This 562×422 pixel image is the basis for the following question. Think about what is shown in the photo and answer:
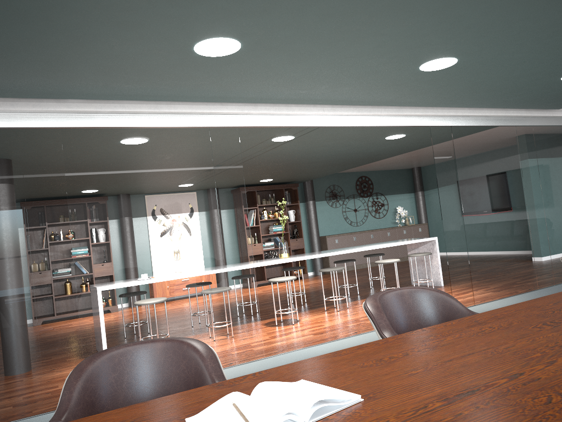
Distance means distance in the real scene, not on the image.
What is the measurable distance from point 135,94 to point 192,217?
944mm

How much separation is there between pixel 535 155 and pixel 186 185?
4020 millimetres

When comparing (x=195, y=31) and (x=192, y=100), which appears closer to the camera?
(x=195, y=31)

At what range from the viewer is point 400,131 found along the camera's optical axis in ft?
18.6

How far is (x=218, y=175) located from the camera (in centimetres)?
368

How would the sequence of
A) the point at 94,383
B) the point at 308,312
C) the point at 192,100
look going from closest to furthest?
the point at 94,383
the point at 192,100
the point at 308,312

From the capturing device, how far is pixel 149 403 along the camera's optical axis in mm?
1038

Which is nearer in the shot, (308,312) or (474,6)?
(474,6)

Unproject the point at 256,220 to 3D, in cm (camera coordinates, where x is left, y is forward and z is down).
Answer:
(50, 981, 18)

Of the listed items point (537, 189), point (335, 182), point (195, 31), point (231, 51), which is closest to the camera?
point (195, 31)

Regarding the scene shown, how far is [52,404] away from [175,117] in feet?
6.74

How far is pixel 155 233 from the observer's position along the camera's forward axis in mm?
3409

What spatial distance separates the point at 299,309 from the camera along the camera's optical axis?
6.32 meters

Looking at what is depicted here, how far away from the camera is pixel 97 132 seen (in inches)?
130

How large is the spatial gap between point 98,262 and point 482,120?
3.97m

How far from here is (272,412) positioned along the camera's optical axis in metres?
0.81

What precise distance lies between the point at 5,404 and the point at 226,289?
1541 mm

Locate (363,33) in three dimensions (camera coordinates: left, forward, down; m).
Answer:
(-0.44, 2.60, -0.95)

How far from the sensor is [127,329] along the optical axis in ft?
10.7

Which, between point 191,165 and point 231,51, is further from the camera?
point 191,165

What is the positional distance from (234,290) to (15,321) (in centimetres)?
145

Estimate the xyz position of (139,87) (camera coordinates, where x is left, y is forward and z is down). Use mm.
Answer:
(889, 3051, -772)

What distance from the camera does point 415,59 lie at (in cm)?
313
